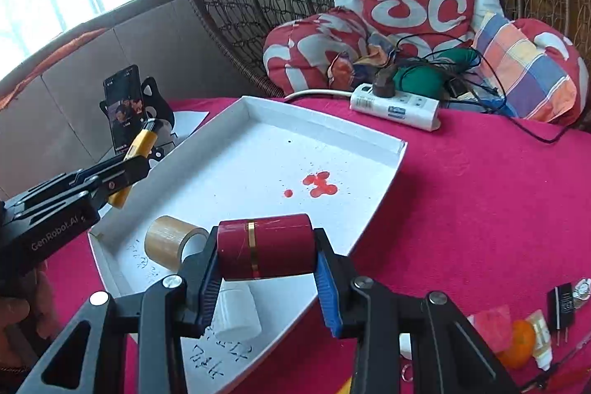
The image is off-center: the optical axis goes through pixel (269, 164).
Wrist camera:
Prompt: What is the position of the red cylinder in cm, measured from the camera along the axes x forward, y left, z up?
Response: (10.2, 0.4, -3.4)

